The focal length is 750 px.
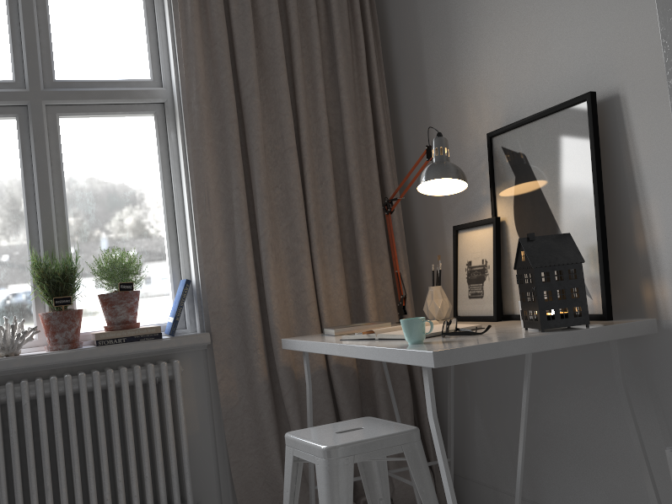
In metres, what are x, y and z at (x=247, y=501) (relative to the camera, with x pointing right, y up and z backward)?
(-0.33, -0.94, -2.81)

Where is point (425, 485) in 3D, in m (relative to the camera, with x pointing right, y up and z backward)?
(0.24, -0.64, -2.06)

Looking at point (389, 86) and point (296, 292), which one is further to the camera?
point (389, 86)

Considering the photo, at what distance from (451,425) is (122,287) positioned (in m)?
1.32

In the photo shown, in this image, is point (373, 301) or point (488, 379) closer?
point (488, 379)

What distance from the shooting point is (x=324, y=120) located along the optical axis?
2998 millimetres

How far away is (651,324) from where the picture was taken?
6.28ft

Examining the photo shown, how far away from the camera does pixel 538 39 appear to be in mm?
2297

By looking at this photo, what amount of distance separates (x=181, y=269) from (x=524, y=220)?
4.39 feet

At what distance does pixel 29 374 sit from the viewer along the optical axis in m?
2.62

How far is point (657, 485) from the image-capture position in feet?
6.62

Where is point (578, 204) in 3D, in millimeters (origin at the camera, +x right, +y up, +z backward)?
(670, 132, -2103)

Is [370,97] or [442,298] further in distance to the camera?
[370,97]

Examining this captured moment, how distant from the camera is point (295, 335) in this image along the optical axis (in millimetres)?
2871

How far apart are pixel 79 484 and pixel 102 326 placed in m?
0.60

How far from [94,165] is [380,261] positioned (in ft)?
3.92

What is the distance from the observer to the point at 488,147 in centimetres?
248

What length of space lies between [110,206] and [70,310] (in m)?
0.48

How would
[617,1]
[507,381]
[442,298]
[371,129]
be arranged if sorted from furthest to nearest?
[371,129] > [442,298] > [507,381] > [617,1]

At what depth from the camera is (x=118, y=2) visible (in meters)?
2.97

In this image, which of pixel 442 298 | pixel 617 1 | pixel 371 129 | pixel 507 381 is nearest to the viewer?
pixel 617 1

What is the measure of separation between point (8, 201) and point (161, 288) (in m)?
0.66

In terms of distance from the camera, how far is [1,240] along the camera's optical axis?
273 centimetres
